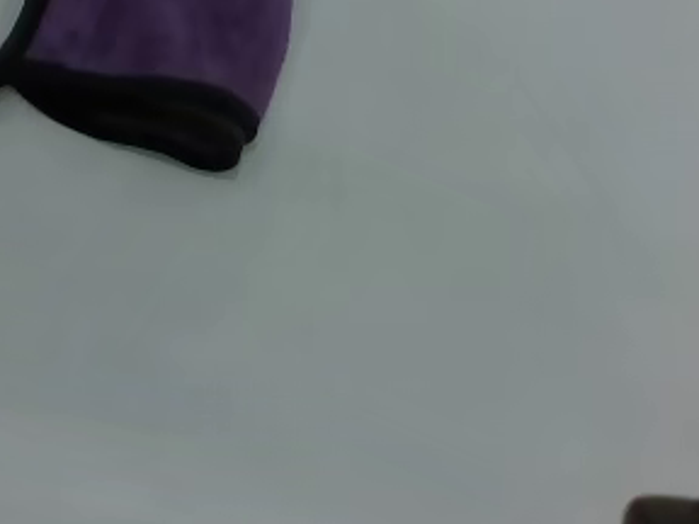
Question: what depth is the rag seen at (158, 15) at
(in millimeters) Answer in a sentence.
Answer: The distance from the camera to the rag seen at (158, 15) comes out to 564 millimeters.

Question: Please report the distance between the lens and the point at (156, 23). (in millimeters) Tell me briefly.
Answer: The depth of the point at (156, 23) is 561 millimeters.

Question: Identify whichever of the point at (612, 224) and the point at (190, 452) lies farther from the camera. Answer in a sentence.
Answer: Of the point at (612, 224) and the point at (190, 452), the more remote from the camera is the point at (612, 224).

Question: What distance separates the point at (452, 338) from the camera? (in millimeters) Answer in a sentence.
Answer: The distance between the lens and the point at (452, 338) is 531 millimeters.

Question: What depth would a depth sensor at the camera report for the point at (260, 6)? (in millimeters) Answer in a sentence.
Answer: The camera is separated from the point at (260, 6) by 576 millimeters.

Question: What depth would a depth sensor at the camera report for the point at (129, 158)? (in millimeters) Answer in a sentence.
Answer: From the viewpoint of this photo, the point at (129, 158) is 544 millimeters away.

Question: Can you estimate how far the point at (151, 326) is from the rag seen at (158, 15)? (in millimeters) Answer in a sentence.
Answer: The 3D distance between the rag seen at (158, 15) and the point at (151, 326) comes to 129 millimeters.

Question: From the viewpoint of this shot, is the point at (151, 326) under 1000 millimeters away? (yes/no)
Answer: yes

